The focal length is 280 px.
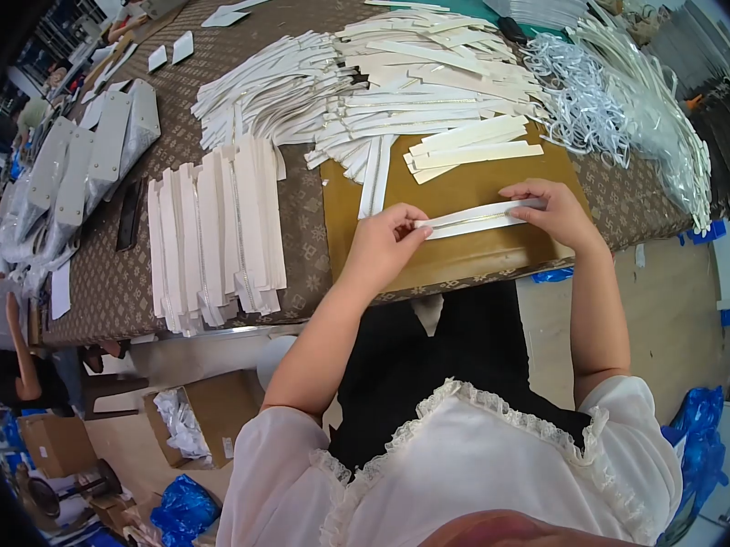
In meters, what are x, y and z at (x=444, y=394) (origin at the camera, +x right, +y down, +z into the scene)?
(0.079, 0.123, 0.258)

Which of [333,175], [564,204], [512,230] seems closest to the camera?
[564,204]

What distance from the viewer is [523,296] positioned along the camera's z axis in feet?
3.182

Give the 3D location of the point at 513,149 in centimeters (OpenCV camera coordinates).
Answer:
(23.8, -20.1, 37.5)

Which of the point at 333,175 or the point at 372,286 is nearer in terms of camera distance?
the point at 372,286

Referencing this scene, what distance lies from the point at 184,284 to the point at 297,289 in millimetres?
178

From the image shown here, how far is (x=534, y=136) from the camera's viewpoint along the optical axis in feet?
1.236

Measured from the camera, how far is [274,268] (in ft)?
1.221

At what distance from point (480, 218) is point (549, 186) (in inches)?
3.99

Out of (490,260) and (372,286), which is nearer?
(372,286)

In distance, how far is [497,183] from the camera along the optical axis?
36.9cm

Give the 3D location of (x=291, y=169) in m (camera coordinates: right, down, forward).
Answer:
(-0.122, -0.169, 0.424)

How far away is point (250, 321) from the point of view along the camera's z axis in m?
0.402

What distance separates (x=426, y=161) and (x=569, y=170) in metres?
0.261

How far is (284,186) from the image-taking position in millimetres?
420

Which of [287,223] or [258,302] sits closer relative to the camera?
[258,302]

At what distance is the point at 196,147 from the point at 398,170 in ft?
1.391

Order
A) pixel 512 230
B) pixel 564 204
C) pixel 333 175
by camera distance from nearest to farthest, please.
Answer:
pixel 564 204 < pixel 512 230 < pixel 333 175

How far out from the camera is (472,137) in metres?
0.387

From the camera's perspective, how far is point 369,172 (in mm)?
392

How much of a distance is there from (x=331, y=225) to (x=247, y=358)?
1031 millimetres

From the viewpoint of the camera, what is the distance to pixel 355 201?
0.390 metres

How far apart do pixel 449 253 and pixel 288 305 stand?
9.24 inches
